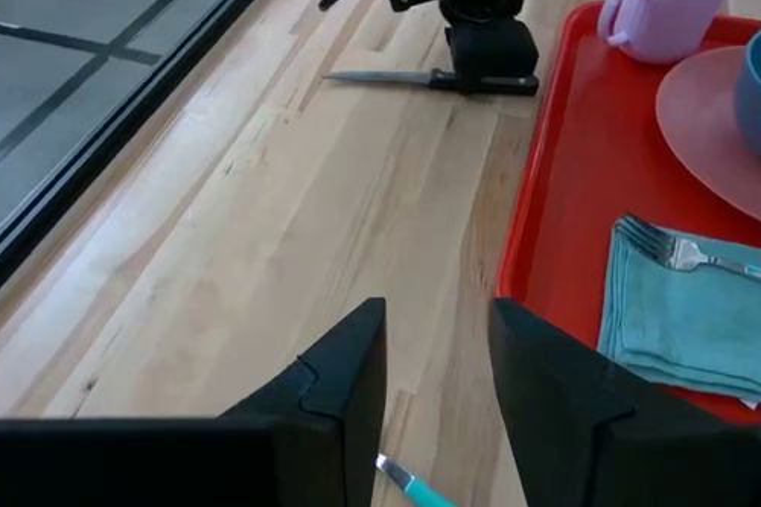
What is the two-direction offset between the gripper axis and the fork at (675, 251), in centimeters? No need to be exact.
It's 19cm to the right and 8cm down in the gripper's frame.
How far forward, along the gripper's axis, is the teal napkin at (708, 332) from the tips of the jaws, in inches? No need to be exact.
The teal napkin at (708, 332) is 7in ahead.
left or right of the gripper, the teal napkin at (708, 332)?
Right, no doubt.
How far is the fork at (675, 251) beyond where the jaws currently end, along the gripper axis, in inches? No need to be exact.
That'd be 9in.
